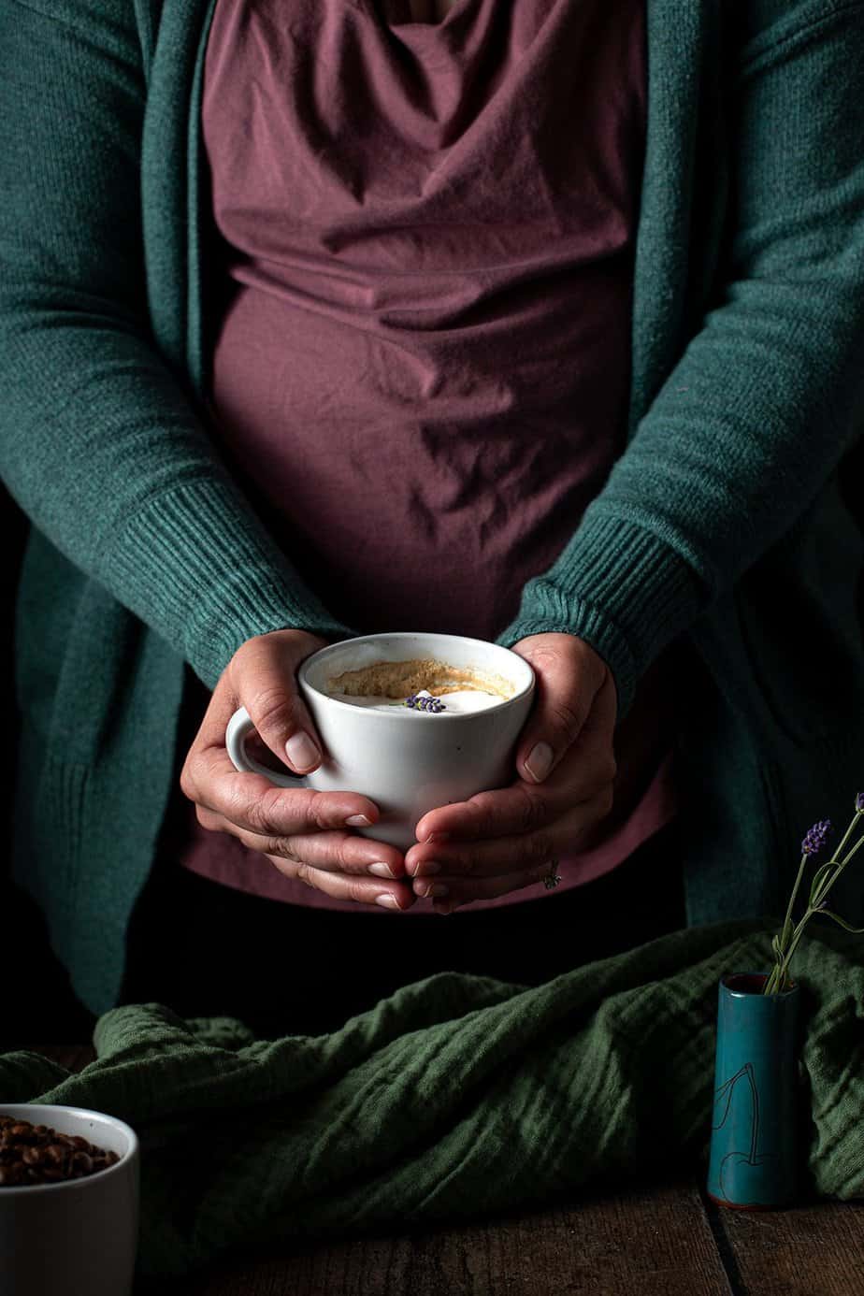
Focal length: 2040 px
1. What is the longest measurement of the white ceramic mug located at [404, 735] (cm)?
approximately 13.5 centimetres
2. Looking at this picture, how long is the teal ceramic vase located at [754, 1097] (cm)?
approximately 10.7 centimetres
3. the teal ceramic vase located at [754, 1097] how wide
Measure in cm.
approximately 3.6 centimetres
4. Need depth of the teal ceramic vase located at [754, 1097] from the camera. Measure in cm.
approximately 92.5 centimetres
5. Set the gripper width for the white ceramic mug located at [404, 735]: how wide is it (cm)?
approximately 9.5 centimetres
